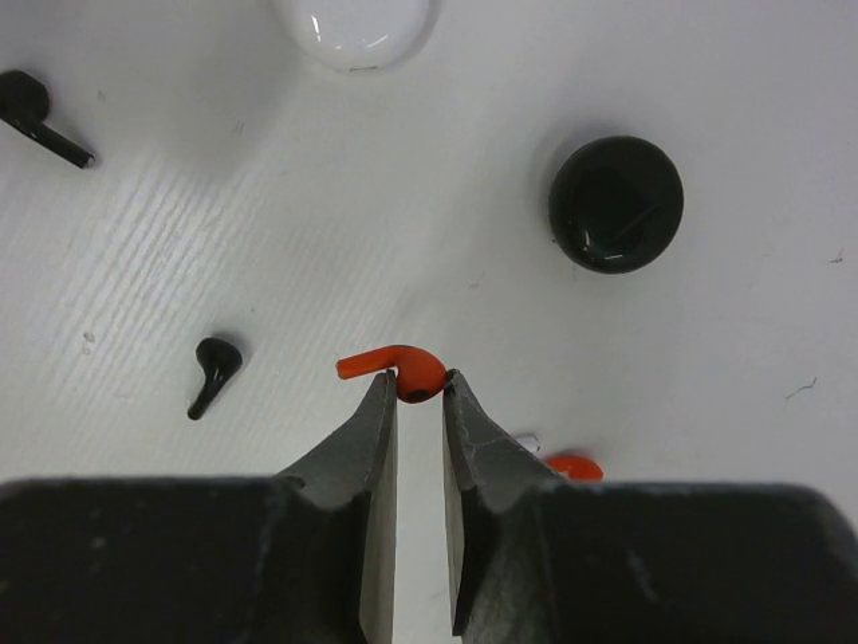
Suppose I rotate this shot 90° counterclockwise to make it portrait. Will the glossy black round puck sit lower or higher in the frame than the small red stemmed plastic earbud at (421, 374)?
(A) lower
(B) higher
B

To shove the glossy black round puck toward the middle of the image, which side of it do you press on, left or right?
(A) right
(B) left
A

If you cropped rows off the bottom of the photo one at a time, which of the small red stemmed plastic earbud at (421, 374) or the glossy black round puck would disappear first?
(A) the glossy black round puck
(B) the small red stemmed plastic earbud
B

